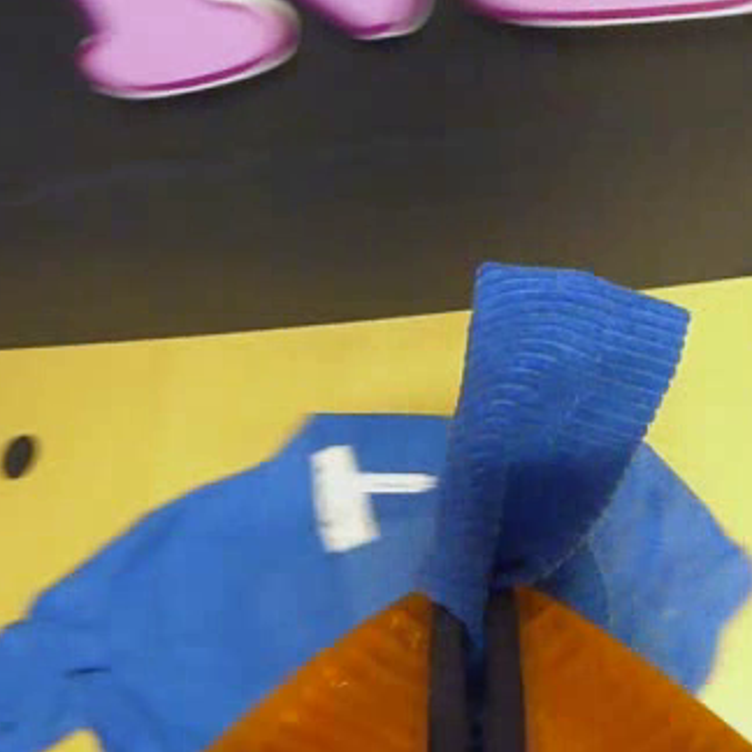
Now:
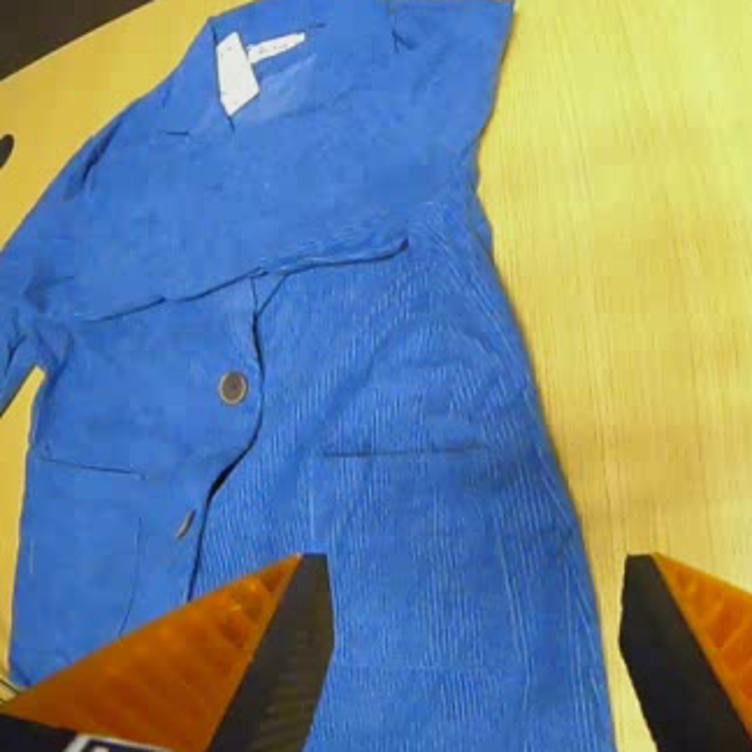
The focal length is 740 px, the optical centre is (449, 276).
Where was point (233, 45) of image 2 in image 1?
[338, 461]
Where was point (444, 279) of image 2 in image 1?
out of view
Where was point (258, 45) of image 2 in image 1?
[373, 473]
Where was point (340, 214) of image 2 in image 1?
hidden
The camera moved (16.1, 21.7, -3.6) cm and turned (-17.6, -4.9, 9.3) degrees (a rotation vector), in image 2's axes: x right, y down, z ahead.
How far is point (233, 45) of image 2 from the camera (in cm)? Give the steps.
Same point in image 1: (338, 461)
Lens distortion: too large to triangulate
Estimated depth ≈ 59.4 cm
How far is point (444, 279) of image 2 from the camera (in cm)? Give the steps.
Same point in image 1: out of view, so can't triangulate
Estimated depth ≈ 41.1 cm
